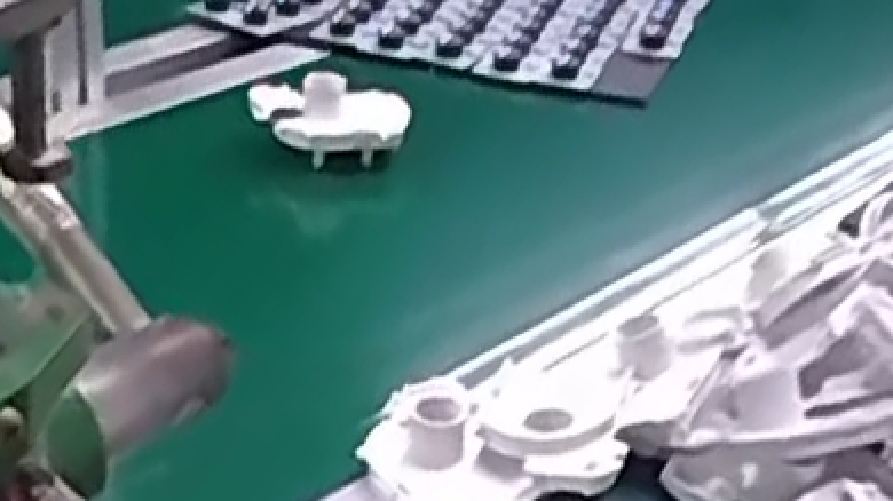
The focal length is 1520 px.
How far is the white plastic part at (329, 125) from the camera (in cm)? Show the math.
Edge pixels: (247, 92), (401, 144)
Physical span ≈ 10.8 cm
Span in pixels = sqrt((401 - 247)^2 + (144 - 92)^2) = 163 px
Depth = focal length * physical span / span in pixels = 1520 * 10.8 / 163 = 100.7 cm
